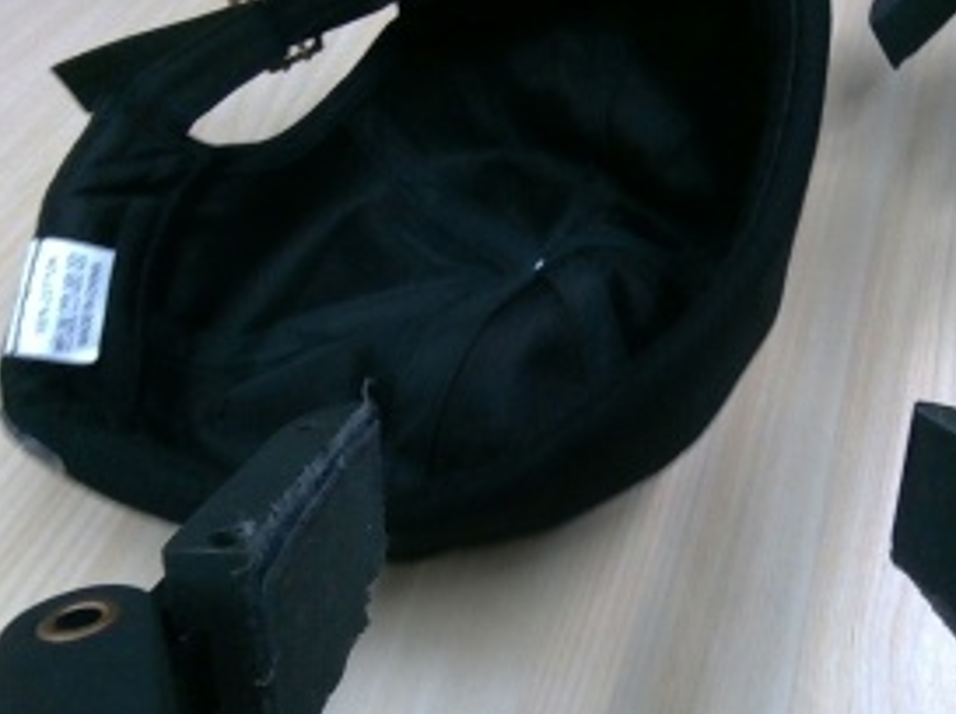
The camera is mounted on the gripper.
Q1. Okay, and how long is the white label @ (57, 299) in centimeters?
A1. 3.3

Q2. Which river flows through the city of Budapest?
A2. The Danube

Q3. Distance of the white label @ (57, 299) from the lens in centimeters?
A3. 19.1

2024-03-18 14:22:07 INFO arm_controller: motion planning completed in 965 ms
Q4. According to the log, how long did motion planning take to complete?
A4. 965 ms

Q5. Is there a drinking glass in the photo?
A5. No, there is not.

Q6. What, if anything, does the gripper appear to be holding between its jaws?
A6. The gripper does not appear to be holding anything between its jaws.

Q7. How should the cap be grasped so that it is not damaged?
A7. It should be pinched gently by the edge of its fabric, without pulling on the sewn-in tag.

